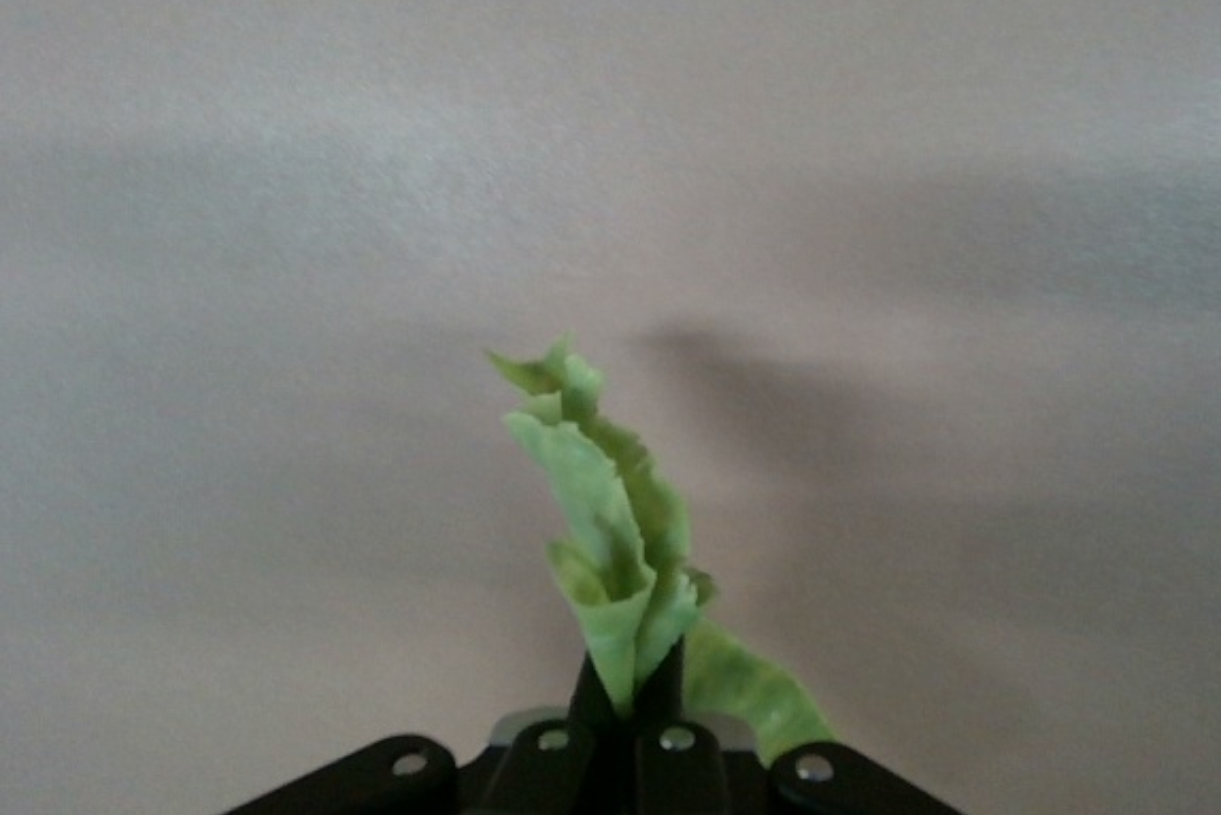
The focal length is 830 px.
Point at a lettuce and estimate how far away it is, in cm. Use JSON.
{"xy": [630, 584], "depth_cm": 14.2}
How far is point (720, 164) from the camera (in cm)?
21.1
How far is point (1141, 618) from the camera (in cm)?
22.7
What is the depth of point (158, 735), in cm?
27.1
